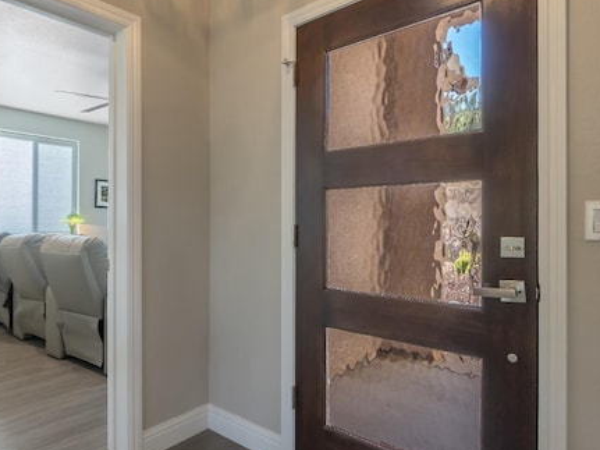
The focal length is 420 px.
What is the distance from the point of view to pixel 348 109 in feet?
6.15

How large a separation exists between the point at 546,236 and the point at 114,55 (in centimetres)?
197

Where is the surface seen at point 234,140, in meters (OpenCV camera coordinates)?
(-0.36, -0.46, 2.25)

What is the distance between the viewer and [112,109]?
1981 millimetres

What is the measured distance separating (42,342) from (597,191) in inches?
169

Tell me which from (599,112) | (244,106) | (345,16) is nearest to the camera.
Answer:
(599,112)

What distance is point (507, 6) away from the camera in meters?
1.49

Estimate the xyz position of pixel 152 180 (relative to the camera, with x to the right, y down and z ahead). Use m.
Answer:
(-0.75, -0.23, 2.04)

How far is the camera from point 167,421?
2.11 metres

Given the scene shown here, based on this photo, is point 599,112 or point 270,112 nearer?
point 599,112

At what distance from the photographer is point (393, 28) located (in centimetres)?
174

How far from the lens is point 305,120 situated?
1.97 metres

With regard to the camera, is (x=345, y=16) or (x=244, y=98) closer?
(x=345, y=16)

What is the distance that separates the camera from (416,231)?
66.6 inches

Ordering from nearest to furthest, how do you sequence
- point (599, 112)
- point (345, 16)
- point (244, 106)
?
1. point (599, 112)
2. point (345, 16)
3. point (244, 106)

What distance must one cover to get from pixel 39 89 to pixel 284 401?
16.2 ft

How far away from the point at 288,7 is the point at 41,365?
10.4 feet

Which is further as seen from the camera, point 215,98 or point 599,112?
point 215,98

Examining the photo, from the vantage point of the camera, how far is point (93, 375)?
118 inches

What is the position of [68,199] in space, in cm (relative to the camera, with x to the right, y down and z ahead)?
(-378, -41, 640)

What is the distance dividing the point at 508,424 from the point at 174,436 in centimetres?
158

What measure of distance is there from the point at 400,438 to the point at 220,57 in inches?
81.1

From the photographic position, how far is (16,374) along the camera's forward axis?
291 cm
